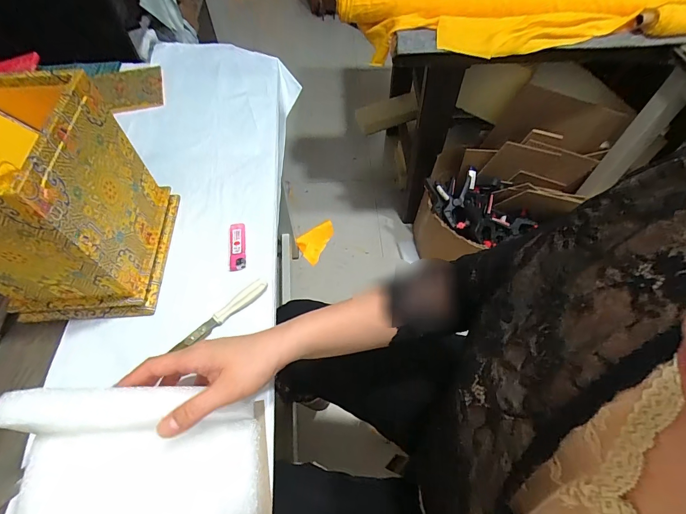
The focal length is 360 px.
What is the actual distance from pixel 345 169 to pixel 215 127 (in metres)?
1.083

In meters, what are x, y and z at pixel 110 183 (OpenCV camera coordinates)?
(-0.266, -0.085, 0.411)

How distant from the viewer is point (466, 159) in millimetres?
1088

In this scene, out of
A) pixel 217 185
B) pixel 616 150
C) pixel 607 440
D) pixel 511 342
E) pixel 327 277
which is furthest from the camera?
pixel 327 277

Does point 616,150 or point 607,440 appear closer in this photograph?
point 607,440

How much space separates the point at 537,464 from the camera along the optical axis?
0.226 m

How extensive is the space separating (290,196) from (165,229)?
2.181ft

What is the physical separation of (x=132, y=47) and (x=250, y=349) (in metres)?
1.255

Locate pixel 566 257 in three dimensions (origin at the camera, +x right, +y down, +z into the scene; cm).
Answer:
(16.9, 0.0, 27.2)

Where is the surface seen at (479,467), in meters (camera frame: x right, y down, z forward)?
(0.101, 0.156, 0.266)

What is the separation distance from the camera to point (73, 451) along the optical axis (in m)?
0.300

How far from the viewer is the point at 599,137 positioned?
107.3cm

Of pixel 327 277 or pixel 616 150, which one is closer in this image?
pixel 616 150

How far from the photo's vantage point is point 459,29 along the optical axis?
0.752m

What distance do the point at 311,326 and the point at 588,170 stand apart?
1088 mm

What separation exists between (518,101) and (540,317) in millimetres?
922

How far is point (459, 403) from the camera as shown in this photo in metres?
0.312

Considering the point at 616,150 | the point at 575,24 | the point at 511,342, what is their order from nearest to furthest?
1. the point at 511,342
2. the point at 575,24
3. the point at 616,150

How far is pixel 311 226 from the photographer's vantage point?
1.415m

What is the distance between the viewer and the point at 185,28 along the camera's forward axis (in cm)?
135.7

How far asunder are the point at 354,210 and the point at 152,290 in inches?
40.19

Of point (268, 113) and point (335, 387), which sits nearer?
point (335, 387)

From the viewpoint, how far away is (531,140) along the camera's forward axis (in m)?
0.981
